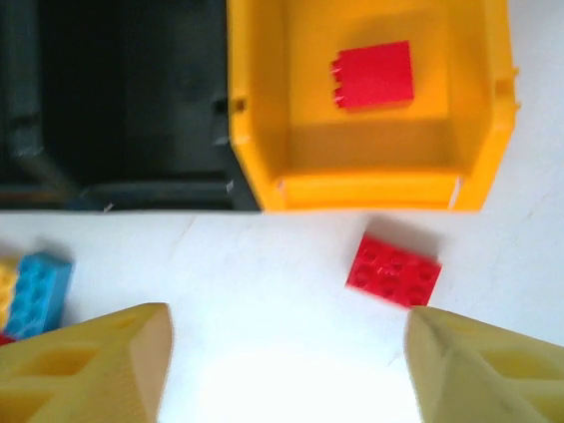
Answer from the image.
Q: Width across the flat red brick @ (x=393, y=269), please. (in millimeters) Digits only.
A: 33
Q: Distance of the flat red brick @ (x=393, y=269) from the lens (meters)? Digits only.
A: 0.229
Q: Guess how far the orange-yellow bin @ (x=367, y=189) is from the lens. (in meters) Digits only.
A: 0.210
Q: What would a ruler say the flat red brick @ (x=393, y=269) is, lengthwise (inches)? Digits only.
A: 1.9
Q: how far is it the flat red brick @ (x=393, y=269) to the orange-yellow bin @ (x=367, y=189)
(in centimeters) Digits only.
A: 5.5
